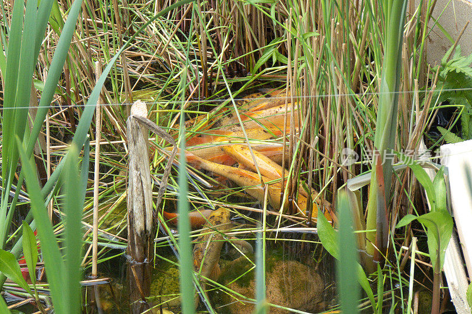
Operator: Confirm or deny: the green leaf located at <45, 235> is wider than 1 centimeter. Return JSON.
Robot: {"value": true}
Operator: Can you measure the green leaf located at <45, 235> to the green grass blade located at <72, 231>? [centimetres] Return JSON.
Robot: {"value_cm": 5.4}
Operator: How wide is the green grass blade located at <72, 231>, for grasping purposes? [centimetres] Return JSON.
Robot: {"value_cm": 2.3}
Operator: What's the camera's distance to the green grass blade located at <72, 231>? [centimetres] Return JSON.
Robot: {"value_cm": 81.9}
